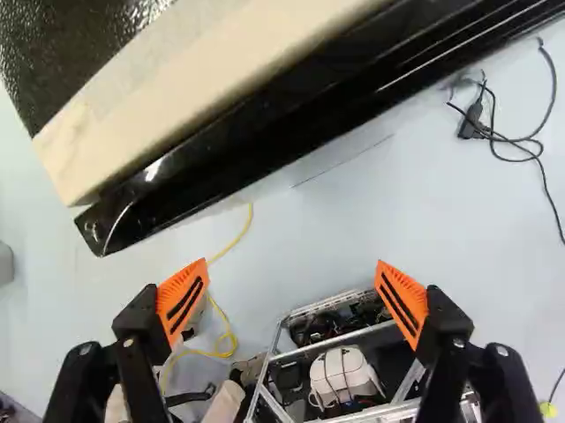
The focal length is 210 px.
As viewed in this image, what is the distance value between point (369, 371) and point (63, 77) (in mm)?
739

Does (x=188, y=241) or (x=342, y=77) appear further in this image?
(x=188, y=241)

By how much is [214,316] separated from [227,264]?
30.7cm

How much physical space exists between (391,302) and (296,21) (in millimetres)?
175

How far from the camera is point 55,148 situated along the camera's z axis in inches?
5.06

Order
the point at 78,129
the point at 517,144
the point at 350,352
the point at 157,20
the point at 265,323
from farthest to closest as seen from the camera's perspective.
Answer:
1. the point at 265,323
2. the point at 517,144
3. the point at 350,352
4. the point at 78,129
5. the point at 157,20

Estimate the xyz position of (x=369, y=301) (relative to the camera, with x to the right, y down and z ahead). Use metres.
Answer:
(0.323, 0.331, 0.858)

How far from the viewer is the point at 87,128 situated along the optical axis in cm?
12.2

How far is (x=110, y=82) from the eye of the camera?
114mm

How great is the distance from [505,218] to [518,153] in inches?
9.68

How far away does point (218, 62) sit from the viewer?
0.10m

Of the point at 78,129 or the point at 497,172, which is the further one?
the point at 497,172

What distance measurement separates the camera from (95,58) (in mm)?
112

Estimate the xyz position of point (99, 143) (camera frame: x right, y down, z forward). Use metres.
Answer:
(-0.114, -0.046, 0.123)

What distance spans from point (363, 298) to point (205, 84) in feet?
3.05

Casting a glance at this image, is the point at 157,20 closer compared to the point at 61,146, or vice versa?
the point at 157,20

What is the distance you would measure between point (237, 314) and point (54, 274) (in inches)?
45.52

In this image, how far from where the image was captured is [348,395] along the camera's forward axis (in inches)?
21.19

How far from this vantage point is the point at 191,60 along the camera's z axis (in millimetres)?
104

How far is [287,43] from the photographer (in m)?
0.10

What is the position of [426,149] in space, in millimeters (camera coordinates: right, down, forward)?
(527, -277, 806)

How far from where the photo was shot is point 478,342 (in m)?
0.91

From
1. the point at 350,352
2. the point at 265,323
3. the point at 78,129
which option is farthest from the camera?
the point at 265,323
